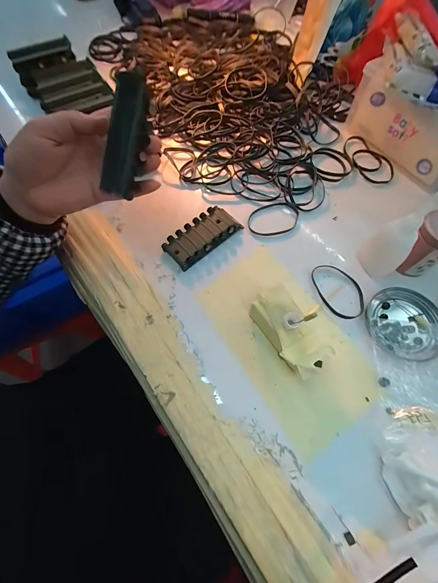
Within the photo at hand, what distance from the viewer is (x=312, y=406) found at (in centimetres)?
25.4

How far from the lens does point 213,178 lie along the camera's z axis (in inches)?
14.75

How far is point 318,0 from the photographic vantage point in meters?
0.38

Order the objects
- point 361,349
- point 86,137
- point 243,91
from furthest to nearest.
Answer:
1. point 243,91
2. point 361,349
3. point 86,137

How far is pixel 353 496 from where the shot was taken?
0.22m

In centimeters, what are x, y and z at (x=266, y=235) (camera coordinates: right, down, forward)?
(6.0, -7.1, 33.6)

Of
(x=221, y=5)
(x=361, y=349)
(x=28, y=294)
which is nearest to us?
(x=361, y=349)

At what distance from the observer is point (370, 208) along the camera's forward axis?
0.35 m

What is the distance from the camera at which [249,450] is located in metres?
0.24

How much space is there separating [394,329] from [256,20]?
2.050 feet

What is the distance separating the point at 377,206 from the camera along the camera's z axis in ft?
1.15

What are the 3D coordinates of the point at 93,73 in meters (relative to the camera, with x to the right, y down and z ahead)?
(-0.198, -0.346, 0.423)

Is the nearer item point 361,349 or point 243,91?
point 361,349

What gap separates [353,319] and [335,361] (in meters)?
0.05

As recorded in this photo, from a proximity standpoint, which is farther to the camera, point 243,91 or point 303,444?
point 243,91

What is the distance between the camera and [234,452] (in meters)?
0.24

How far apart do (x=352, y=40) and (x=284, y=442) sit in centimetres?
54.5

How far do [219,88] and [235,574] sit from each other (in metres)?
0.79

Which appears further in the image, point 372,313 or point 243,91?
point 243,91

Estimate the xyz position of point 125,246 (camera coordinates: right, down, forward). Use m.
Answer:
(-0.116, -0.056, 0.333)

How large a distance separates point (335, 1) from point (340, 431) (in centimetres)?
53.9

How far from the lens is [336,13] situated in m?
0.37

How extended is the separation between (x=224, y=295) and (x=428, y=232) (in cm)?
21.1
